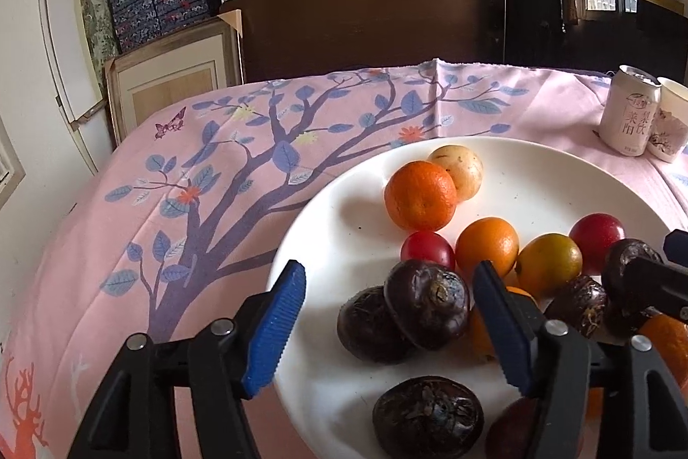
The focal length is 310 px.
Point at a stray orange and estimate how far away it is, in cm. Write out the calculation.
Location: (419, 196)
Opposite edges: (384, 197), (456, 195)
Size in the image = sqrt((456 - 384)**2 + (197 - 195)**2) = 72 px
Actual size ~ 4.4 cm
Depth = focal length * actual size / size in the image = 310 * 4.4 / 72 = 18.9 cm
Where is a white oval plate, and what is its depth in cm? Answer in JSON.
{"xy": [346, 242], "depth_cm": 19.5}
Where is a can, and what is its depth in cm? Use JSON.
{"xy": [633, 100], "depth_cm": 23.7}
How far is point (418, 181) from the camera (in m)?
0.18
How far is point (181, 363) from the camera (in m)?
0.06
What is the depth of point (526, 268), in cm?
14.9
